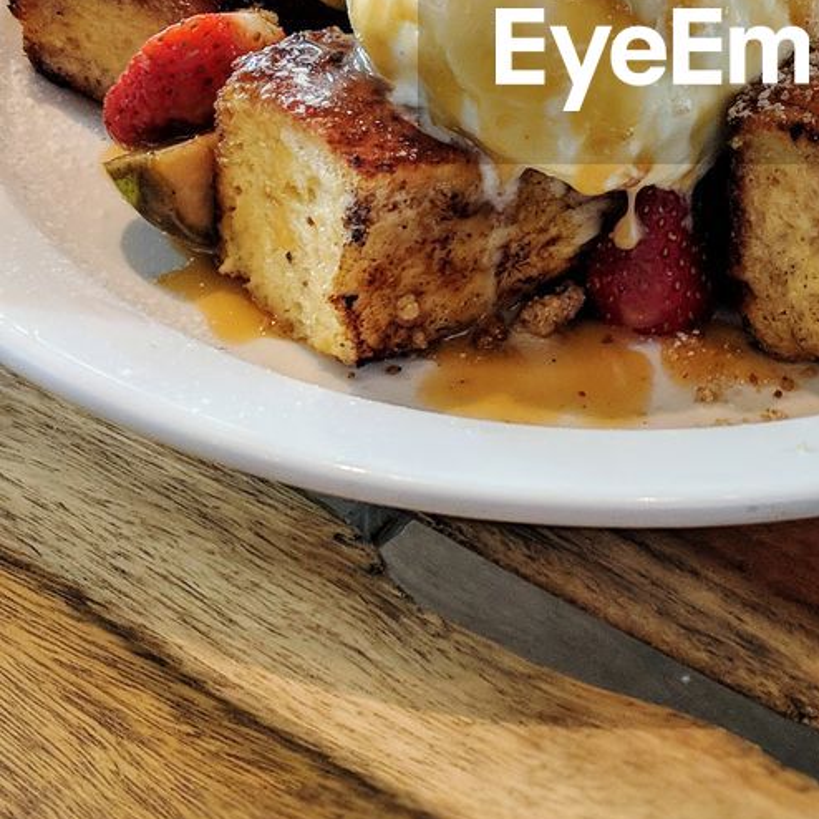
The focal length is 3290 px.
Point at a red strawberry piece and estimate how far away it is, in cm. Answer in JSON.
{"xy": [181, 75], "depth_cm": 44.6}
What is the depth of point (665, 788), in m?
0.382
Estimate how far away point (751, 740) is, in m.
0.391
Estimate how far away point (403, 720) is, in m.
0.390
